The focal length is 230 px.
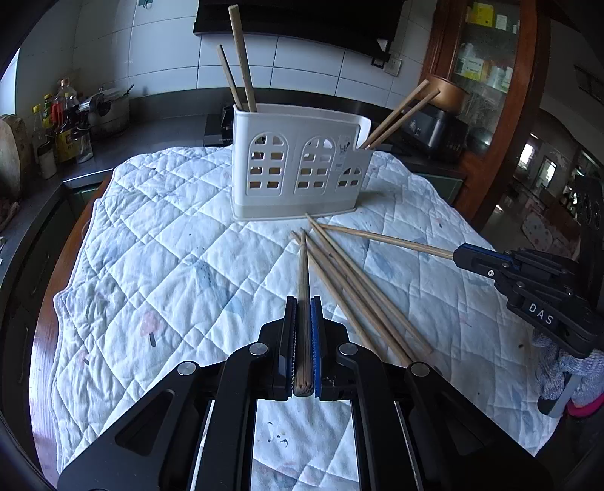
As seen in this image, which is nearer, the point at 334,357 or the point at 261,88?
the point at 334,357

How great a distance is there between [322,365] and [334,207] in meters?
0.29

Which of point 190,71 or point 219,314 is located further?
point 190,71

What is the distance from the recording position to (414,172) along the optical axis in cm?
76.6

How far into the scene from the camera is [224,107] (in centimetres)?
70.8

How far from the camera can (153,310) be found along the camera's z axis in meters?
0.18

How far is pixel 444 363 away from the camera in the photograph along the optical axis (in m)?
0.19

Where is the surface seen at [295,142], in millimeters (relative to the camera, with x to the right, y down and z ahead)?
(-11, -113, 244)

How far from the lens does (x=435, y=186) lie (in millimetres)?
850

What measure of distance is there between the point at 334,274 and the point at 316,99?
98.8 cm

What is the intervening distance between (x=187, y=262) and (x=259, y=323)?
10.8 cm

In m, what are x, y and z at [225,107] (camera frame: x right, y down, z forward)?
(-0.286, -0.490, 0.699)

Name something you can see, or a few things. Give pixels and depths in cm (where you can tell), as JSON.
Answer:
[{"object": "white utensil holder", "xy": [298, 177], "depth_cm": 27.9}, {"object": "wooden chopstick", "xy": [303, 264]}, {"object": "pot", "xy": [112, 116]}, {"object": "wooden cabinet", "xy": [483, 75]}, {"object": "white quilted cloth", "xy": [170, 245], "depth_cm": 24.6}]

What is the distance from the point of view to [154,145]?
52.4 centimetres

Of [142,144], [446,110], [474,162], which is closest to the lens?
[142,144]

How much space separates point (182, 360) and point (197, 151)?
0.44 m

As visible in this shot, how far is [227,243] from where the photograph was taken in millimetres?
264

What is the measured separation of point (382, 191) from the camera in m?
0.44
